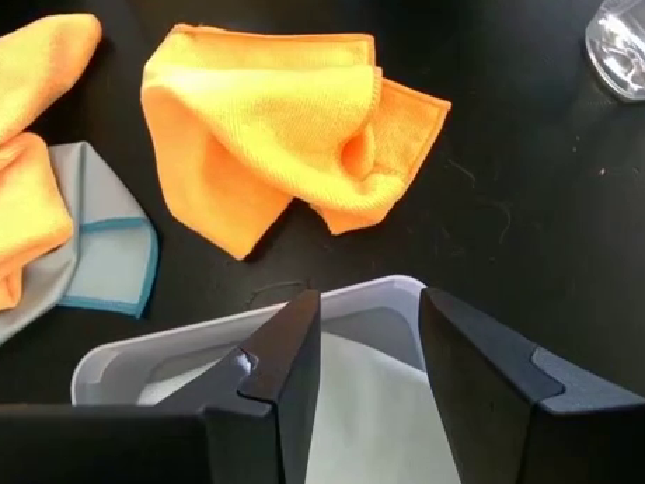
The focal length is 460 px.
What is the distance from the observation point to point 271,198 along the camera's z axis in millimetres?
286

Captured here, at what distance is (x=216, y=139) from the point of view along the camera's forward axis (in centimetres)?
25.3

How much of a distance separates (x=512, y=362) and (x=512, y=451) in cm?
1.3

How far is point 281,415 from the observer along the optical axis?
6.0 centimetres

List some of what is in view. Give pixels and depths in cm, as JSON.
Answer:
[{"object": "pale towel", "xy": [376, 415], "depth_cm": 23.7}]

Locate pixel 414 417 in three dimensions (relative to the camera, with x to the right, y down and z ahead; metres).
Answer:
(0.046, 0.088, 0.229)

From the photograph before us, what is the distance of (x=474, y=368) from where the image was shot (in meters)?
0.077

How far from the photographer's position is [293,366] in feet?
0.226

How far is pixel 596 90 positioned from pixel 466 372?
325 mm

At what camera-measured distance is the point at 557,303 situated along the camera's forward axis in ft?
0.943

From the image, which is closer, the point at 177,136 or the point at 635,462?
the point at 635,462

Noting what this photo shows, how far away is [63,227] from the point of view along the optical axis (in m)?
0.301

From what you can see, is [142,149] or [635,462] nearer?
[635,462]

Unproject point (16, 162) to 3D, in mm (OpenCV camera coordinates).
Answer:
(-198, -52, 301)

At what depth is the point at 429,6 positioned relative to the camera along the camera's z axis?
1.149 ft

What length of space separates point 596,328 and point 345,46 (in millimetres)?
248

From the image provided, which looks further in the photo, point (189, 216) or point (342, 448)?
point (189, 216)
